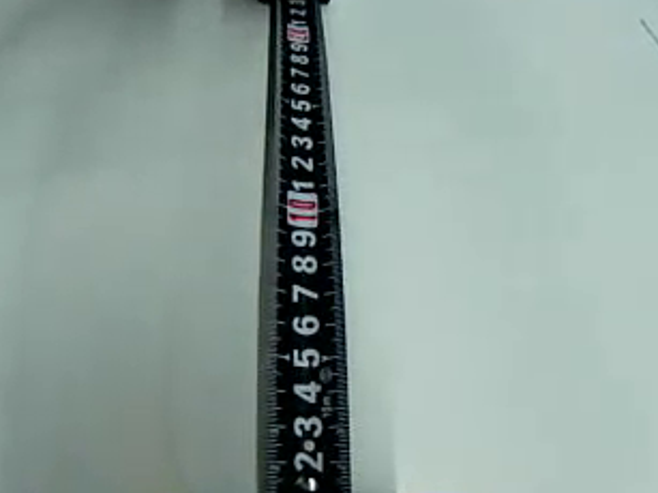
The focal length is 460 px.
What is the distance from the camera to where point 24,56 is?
201 millimetres

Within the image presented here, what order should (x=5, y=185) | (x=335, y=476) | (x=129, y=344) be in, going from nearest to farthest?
(x=335, y=476) < (x=129, y=344) < (x=5, y=185)

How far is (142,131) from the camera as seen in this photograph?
7.00 inches

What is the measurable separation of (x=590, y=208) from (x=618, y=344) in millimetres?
61

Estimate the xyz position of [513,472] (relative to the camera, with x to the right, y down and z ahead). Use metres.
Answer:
(0.063, 0.074, 0.130)

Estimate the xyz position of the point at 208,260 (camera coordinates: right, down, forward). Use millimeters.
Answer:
(-42, 5, 154)

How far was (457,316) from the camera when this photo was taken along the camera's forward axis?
6.01 inches

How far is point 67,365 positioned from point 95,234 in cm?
5.0

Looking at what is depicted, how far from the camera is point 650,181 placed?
0.20 m

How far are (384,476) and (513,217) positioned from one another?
0.363 feet

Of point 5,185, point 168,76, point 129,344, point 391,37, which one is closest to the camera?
point 129,344

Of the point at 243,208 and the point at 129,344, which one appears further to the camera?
the point at 243,208

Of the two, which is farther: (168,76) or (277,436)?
(168,76)

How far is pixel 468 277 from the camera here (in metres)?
0.16

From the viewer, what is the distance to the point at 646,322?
15.9cm

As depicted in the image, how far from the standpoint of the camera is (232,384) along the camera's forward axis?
0.14 meters

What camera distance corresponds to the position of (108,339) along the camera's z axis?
0.14 meters

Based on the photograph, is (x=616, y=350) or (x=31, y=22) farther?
(x=31, y=22)

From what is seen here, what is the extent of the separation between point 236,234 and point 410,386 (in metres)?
0.08

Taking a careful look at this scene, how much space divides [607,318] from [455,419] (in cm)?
8.0

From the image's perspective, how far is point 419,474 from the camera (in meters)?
0.13

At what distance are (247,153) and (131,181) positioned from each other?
0.155 ft

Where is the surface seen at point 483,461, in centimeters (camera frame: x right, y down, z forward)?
(5.2, 6.9, 13.1)
